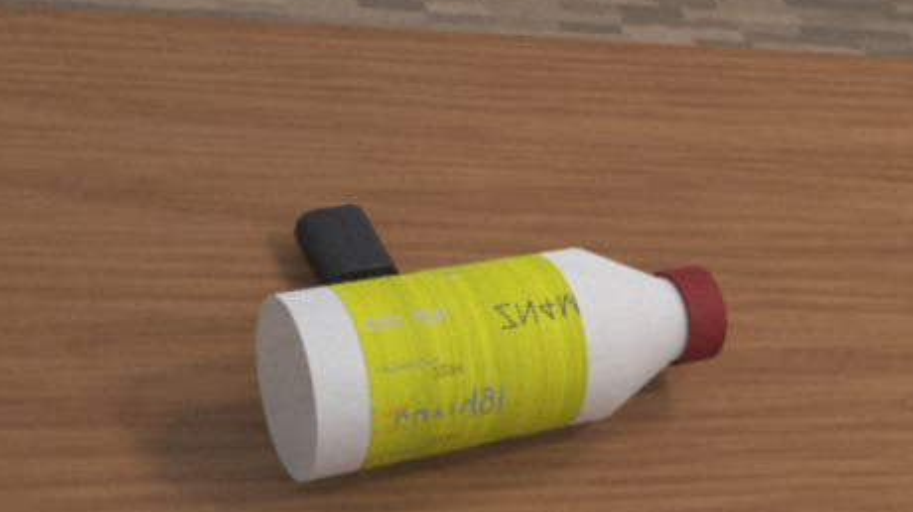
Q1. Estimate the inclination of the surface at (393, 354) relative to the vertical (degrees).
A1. 55°

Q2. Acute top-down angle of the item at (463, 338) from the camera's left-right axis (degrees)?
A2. 23°

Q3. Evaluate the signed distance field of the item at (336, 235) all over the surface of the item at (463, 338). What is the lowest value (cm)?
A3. 1.4 cm

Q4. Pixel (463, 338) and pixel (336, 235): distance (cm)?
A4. 9.3 cm

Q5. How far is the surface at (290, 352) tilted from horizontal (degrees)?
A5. 90°

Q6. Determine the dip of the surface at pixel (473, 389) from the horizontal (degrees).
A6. 65°

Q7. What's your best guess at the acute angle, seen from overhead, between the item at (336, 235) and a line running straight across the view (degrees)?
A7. 66°

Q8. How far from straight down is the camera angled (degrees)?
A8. 51°

